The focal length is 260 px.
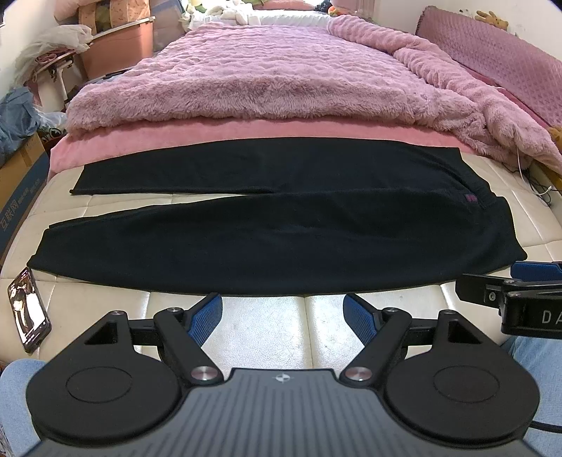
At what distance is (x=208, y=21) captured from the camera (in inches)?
59.94

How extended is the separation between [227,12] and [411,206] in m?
2.179

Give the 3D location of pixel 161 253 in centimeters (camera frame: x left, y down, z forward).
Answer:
(17.2, 3.0, 34.3)

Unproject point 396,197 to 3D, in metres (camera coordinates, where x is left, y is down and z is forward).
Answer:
(-0.184, -0.057, 0.394)

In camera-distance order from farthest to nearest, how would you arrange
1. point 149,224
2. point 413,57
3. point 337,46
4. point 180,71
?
point 337,46
point 413,57
point 180,71
point 149,224

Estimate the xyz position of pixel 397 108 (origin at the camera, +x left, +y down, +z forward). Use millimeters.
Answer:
(-298, -321, 577)

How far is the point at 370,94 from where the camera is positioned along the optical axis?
564mm

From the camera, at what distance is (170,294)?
1.007 feet

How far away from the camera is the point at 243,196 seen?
399 mm

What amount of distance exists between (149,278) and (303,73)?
0.564 metres

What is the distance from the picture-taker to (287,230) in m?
0.376

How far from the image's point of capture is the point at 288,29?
59.10 inches

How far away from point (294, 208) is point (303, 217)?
0.065 ft

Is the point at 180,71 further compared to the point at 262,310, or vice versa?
the point at 180,71

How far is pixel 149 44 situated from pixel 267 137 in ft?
5.794

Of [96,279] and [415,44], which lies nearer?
[96,279]

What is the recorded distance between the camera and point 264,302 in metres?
0.311

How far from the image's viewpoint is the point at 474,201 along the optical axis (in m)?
0.421

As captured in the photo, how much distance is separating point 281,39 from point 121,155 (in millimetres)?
1179

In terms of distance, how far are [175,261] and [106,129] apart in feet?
1.527

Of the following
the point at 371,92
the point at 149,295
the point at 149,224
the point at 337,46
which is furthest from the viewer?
the point at 337,46

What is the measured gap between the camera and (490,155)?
587 millimetres

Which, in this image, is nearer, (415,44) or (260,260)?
(260,260)
